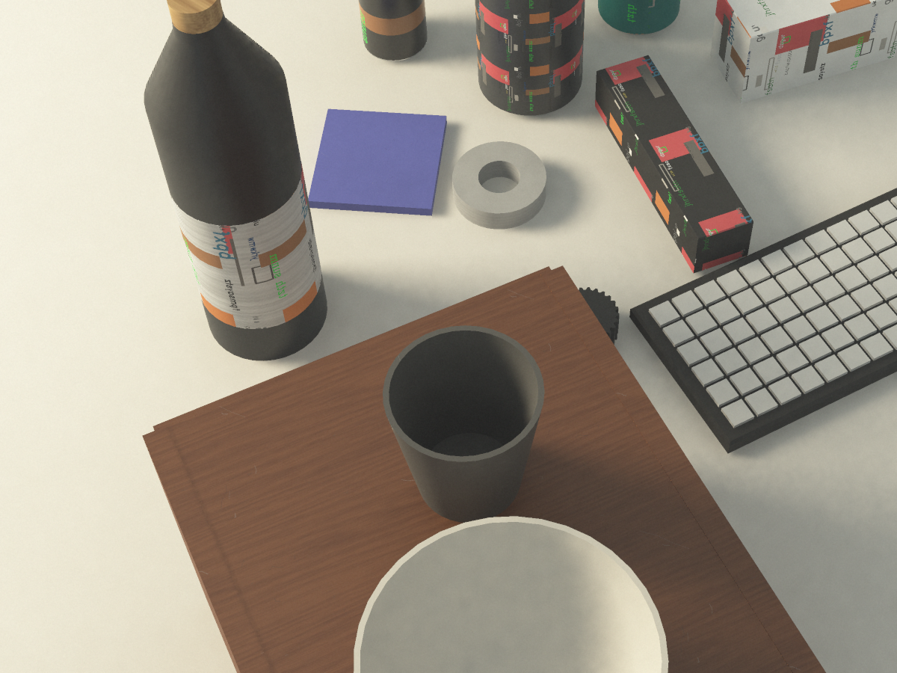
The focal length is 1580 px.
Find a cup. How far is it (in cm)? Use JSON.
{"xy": [465, 416], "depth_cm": 84.2}
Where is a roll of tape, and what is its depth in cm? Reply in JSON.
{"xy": [499, 204], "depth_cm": 118.7}
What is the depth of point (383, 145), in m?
1.24
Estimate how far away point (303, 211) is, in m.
1.05
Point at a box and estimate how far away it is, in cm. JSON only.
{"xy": [673, 164], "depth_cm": 117.2}
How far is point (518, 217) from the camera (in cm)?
119.0
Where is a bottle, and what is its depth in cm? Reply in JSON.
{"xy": [236, 183], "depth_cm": 98.0}
